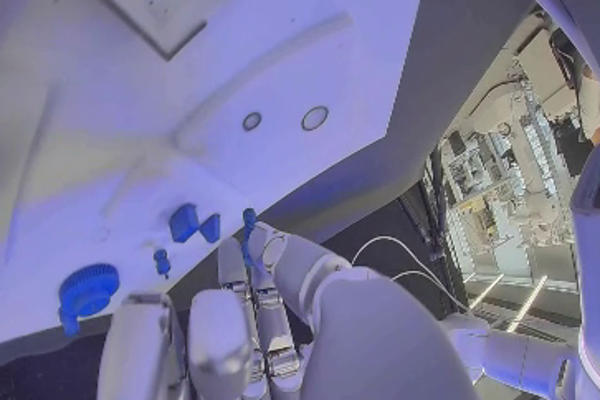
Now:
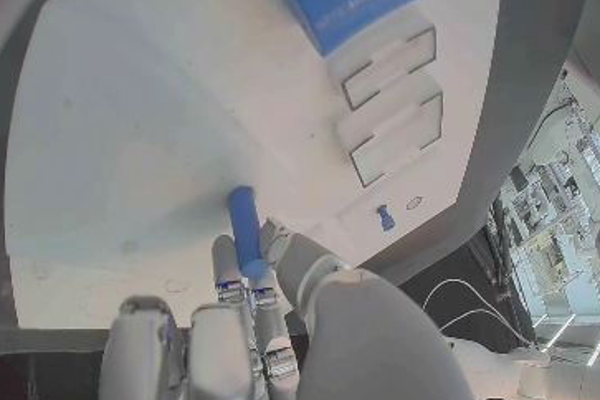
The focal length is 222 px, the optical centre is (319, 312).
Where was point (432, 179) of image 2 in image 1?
[348, 86]
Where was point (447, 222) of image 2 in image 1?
[376, 166]
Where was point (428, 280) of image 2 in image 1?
[358, 235]
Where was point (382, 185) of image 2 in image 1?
[249, 80]
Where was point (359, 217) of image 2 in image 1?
[222, 141]
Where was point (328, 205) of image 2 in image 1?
[151, 124]
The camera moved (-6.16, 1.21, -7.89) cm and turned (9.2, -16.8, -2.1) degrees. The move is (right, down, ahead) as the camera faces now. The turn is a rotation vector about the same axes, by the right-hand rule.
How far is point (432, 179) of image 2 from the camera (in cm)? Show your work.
In image 1: (348, 86)
Lens distortion: too large to triangulate
Depth: about 21.3 cm
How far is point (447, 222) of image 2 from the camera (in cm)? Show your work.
In image 1: (376, 166)
Lens distortion: too large to triangulate
Depth: about 36.9 cm
